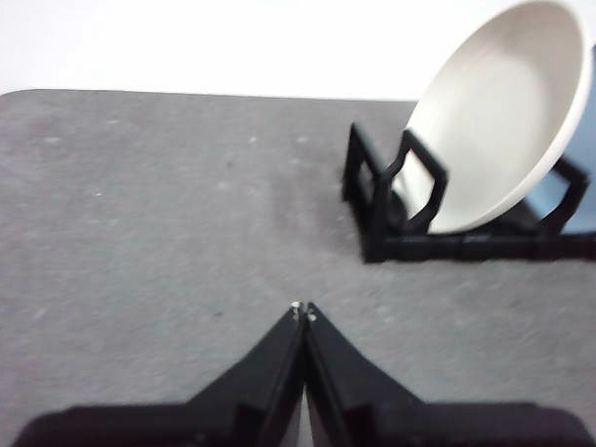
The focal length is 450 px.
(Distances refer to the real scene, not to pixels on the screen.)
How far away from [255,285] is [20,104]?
519 millimetres

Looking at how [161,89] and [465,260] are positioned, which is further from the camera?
[161,89]

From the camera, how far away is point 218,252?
1.197ft

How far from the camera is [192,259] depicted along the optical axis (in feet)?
1.162

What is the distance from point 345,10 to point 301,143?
27.2 centimetres

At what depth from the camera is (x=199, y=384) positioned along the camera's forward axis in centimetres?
25.4

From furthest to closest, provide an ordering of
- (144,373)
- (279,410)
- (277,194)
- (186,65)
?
(186,65), (277,194), (144,373), (279,410)

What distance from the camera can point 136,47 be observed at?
704 mm

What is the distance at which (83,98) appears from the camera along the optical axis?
681 millimetres

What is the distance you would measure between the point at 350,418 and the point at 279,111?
25.93 inches

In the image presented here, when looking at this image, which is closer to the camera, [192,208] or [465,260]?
[465,260]

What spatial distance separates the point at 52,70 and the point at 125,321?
1.896 ft

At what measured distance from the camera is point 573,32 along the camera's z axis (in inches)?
12.55

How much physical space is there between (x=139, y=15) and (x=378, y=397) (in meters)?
0.738

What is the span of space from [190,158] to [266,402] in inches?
18.43

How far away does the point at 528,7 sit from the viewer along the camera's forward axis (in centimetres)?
36.2

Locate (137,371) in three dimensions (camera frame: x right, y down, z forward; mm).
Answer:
(-92, 85, 259)

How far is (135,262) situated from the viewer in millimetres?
345

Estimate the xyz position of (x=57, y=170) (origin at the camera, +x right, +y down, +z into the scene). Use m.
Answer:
(-0.247, -0.055, 0.468)

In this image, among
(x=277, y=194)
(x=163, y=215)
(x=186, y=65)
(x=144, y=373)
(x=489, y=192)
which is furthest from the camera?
(x=186, y=65)

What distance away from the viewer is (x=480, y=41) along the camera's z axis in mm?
415

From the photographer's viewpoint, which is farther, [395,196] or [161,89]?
[161,89]

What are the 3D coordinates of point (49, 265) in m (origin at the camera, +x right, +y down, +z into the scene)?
(-0.183, 0.031, 0.334)
